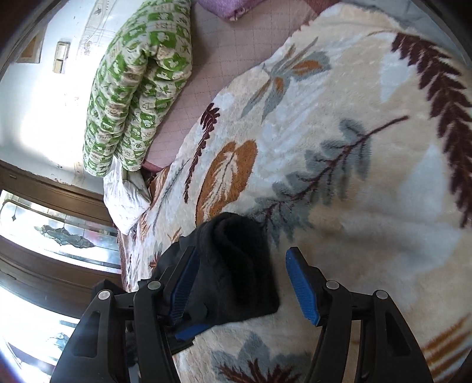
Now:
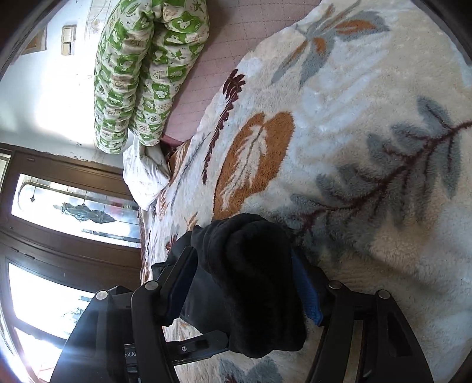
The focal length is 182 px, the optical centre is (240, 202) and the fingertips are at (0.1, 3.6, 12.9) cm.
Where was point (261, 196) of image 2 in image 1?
[235, 204]
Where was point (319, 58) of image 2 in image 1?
[277, 96]
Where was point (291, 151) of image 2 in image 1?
[255, 169]
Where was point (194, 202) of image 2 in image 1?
[177, 220]
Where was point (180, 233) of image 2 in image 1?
[165, 249]
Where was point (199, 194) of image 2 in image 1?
[182, 212]
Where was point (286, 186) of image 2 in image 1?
[252, 194]
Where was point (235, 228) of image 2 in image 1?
[220, 219]
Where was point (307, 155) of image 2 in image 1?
[266, 170]
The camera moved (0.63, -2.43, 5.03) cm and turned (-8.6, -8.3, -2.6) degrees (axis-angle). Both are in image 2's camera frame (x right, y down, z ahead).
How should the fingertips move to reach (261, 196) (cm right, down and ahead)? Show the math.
Match in image 1: (235, 204)
Lens distortion: small
Corrected for the turn = (235, 204) rotated by (8.6, 8.3, 2.6) degrees = (262, 177)
Parallax in y = 177 - 196 = -19 px
Pixels from centre = 177 - 202 = -25 px
Depth = (focal length * move down - pixels from centre * move ahead) / parallax = (182 * (-2.43) - (-25) * 5.03) / (-19) = (-442.26 - (-125.75)) / (-19) = -316.51 / (-19) = 16.7 cm
Right of the camera = (x - centre x) * depth / focal length = (261 - 240) * 16.7 / 182 = 1.9 cm
Down from the camera = (y - centre y) * depth / focal length = (196 - 202) * 16.7 / 182 = -0.6 cm
From the fingertips = (right, down, depth) - fingertips = (1.9, -0.6, 16.7) - (0.1, 3.6, 12.9) = (1.8, -4.2, 3.8) cm
Would the fingertips close on that exact spot? no
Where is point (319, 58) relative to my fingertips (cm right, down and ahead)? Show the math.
Match in image 1: (277, 96)
Lens distortion: too large to triangulate
Depth by eye ≈ 12.1 cm
Right of the camera ≈ 7.6 cm
Down from the camera ≈ -14.0 cm
From the fingertips = (right, down, depth) - fingertips = (7.6, -14.0, 12.1) - (0.1, 3.6, 12.9) = (7.5, -17.6, -0.8) cm
Would the fingertips close on that exact spot? no
